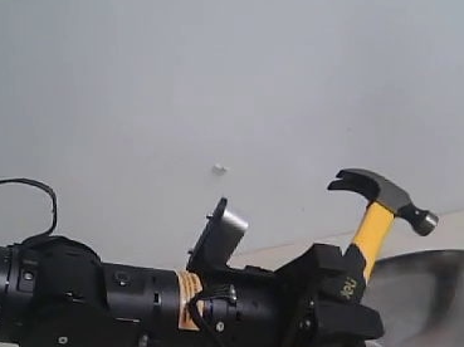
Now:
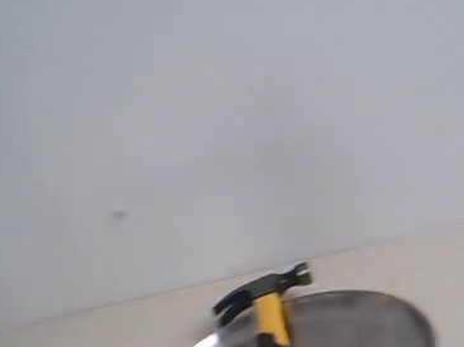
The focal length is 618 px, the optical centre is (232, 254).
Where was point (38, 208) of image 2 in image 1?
[147, 161]
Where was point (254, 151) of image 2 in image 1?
[364, 105]
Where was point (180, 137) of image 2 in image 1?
[288, 91]
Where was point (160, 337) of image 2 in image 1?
hidden
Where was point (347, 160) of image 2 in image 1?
out of view
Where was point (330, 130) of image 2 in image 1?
[447, 82]
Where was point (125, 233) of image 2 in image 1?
[229, 187]
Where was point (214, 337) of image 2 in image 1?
hidden
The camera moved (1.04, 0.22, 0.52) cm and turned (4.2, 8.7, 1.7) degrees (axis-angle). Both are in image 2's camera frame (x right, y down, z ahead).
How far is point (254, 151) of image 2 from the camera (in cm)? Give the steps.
In image 1: (364, 105)
Lens distortion: small
Corrected for the turn = (364, 105) rotated by (-4.2, -8.7, -1.7) degrees = (263, 152)
Shift in x = 263 - 254 = 9 px, too small to triangulate
Estimated depth: about 70.6 cm
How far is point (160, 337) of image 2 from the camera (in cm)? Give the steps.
In image 1: hidden, so can't triangulate
Estimated depth: about 71.4 cm
